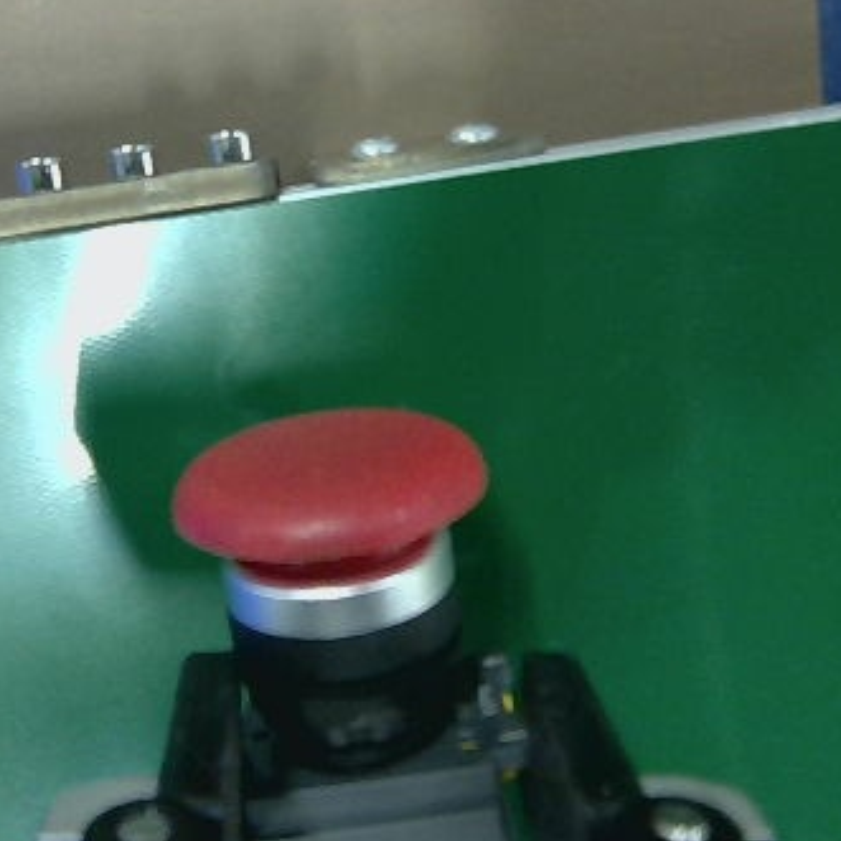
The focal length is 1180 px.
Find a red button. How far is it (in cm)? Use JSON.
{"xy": [341, 486], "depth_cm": 14.5}
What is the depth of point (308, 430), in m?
0.162
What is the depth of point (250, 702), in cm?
15.0
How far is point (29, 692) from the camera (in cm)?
18.3
